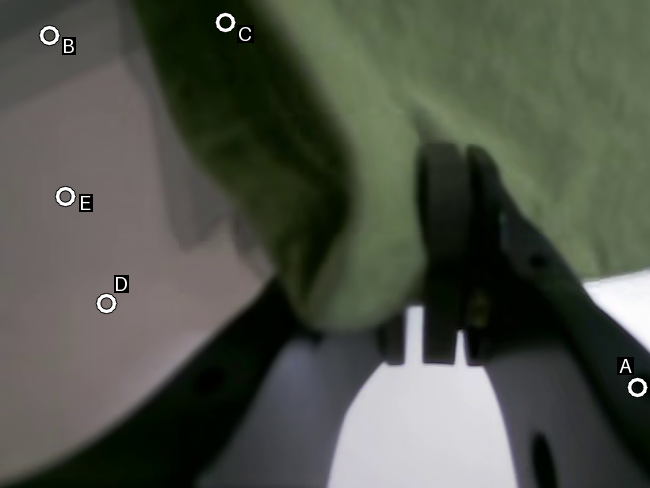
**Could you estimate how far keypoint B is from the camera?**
4.5 in.

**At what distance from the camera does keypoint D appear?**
4.5 in.

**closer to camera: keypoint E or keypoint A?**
Keypoint A.

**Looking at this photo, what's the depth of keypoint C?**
4.3 in.

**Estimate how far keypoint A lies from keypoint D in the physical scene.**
3.9 in.

